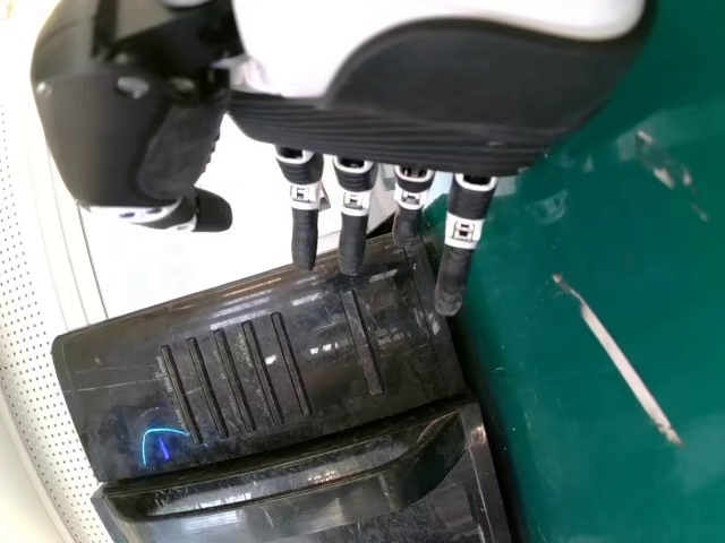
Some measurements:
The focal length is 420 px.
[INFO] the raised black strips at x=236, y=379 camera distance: 20.4 centimeters
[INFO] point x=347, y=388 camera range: 21.1 centimeters
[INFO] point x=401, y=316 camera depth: 21.8 centimeters
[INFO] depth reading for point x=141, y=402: 19.6 centimeters
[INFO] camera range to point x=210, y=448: 19.9 centimeters
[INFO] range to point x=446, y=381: 21.8 centimeters
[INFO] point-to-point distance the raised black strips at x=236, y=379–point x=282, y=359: 2.7 centimeters
